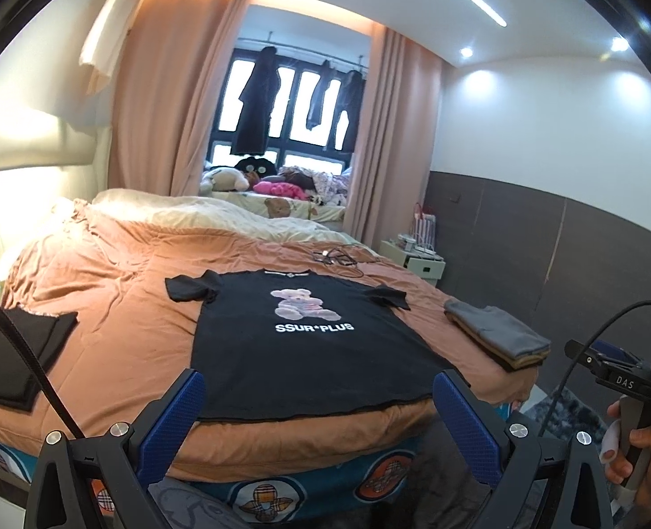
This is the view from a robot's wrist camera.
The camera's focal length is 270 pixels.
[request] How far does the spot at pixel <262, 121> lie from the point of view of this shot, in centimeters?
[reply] 198.3 cm
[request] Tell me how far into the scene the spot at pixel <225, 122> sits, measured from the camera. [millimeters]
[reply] 2226 mm
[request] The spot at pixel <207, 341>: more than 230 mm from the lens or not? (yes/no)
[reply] Yes
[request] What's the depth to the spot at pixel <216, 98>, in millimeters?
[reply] 1443 mm
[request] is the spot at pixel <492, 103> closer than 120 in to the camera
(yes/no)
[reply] Yes
